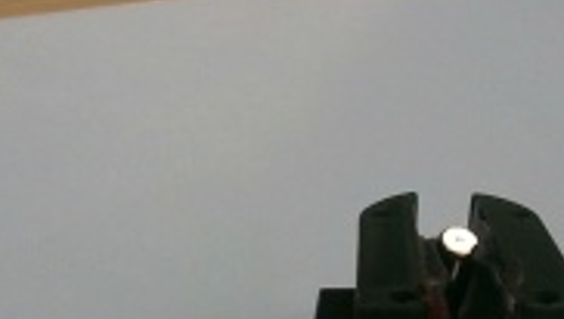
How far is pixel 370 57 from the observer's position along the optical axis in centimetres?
25.4

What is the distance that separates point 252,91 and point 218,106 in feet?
0.048

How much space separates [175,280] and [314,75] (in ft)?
0.330

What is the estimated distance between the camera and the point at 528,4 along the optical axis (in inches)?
11.71

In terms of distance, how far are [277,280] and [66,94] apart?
3.87 inches

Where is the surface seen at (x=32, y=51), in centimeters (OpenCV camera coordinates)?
(-8.1, -3.5, 24.1)

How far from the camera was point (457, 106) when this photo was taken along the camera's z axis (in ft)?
0.766

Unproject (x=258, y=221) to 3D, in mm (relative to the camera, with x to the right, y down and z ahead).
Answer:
(-6, 17, 187)

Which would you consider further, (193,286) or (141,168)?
(141,168)

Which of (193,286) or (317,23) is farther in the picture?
(317,23)

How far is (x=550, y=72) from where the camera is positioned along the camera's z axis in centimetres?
25.6

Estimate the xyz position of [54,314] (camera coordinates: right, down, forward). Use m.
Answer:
(-0.052, 0.036, 0.161)

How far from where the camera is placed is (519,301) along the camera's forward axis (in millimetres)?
74

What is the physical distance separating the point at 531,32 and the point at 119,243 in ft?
0.631

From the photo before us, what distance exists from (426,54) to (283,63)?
2.19 inches

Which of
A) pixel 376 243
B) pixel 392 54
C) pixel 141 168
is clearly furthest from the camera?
pixel 392 54

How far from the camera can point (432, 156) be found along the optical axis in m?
0.212

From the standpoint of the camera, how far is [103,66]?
237 mm

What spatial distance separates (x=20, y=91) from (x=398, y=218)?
161 millimetres

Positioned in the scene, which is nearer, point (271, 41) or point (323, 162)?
point (323, 162)

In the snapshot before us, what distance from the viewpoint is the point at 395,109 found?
0.230 meters

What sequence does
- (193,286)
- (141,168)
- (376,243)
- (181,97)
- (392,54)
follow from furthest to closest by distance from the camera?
(392,54), (181,97), (141,168), (193,286), (376,243)

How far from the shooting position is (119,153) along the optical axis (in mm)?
205
